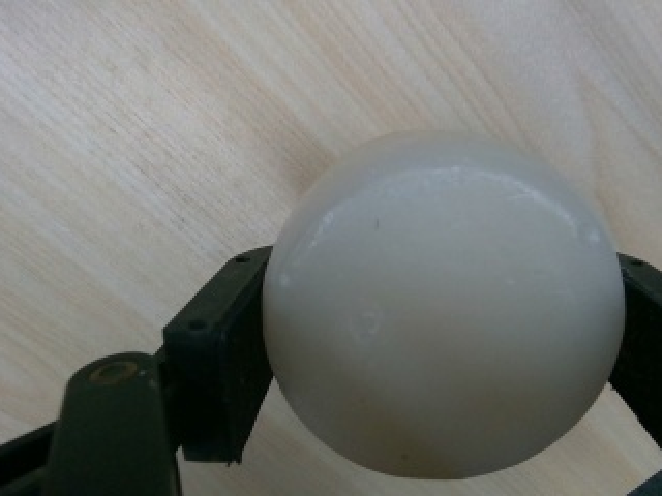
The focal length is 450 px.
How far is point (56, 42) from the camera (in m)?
0.120
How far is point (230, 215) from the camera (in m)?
0.137
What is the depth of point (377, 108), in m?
0.131
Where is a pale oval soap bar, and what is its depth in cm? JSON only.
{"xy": [443, 313], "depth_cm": 7.4}
